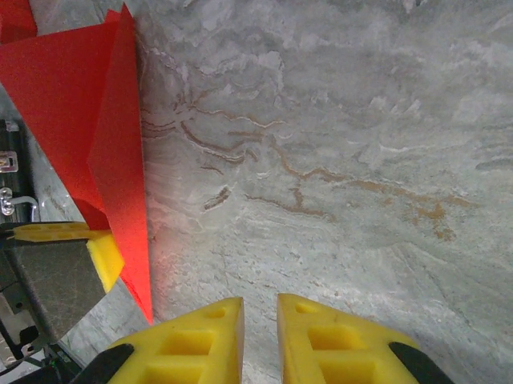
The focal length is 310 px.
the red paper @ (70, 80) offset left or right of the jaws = 113 mm left
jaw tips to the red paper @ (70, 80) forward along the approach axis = 128 mm
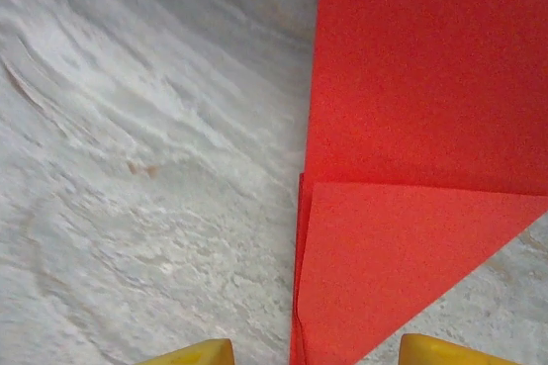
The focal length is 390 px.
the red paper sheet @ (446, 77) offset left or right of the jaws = 48 mm right
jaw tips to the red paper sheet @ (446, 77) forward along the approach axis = 78 mm
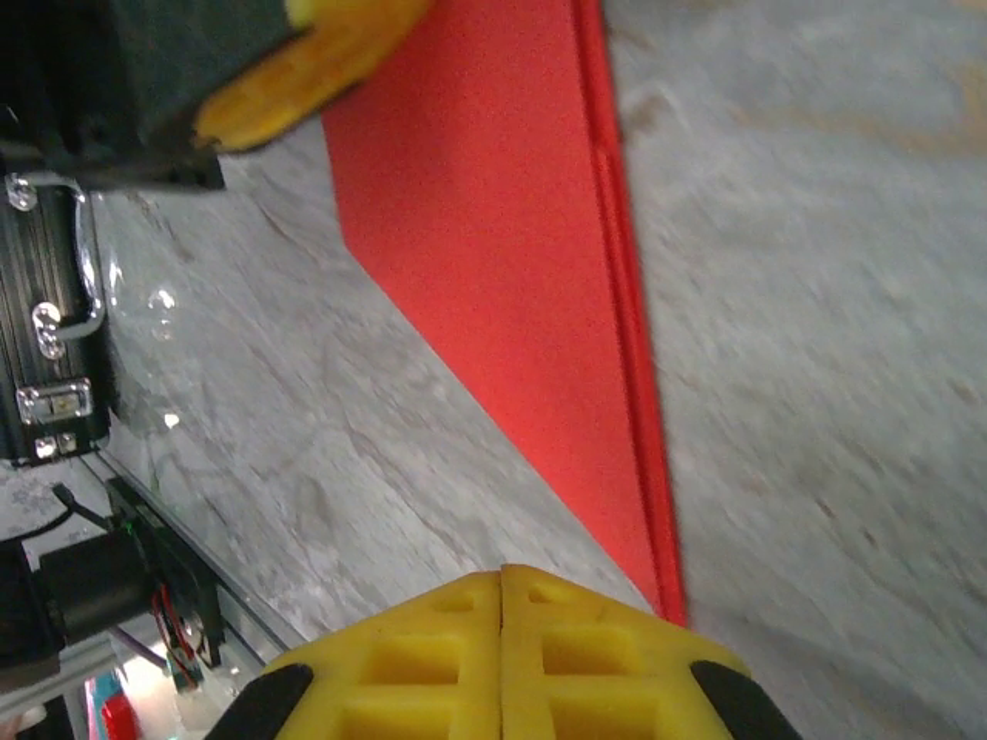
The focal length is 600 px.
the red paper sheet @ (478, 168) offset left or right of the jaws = 4 mm left
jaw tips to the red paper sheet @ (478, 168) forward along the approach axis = 68 mm
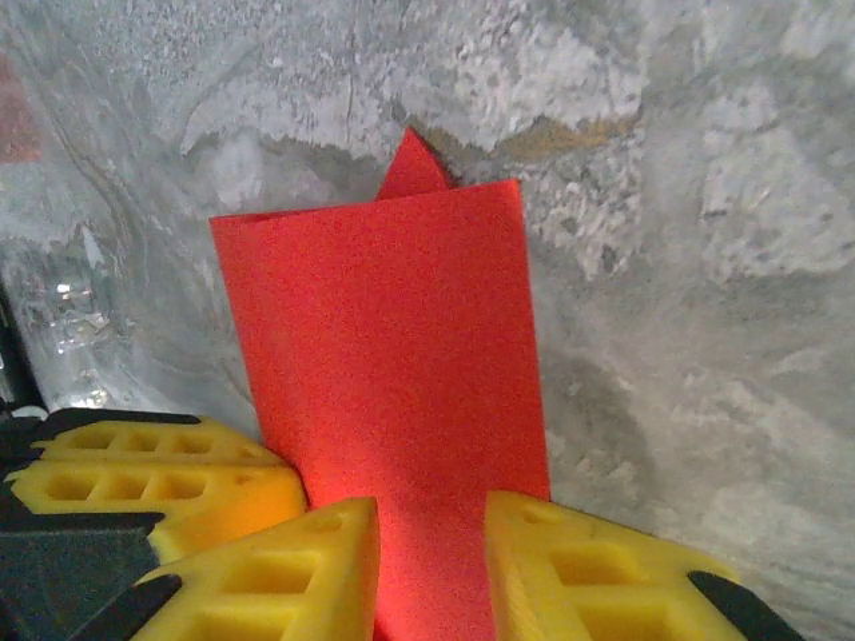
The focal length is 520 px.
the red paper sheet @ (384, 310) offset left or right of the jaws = 9 mm left
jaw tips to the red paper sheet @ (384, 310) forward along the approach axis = 14 mm
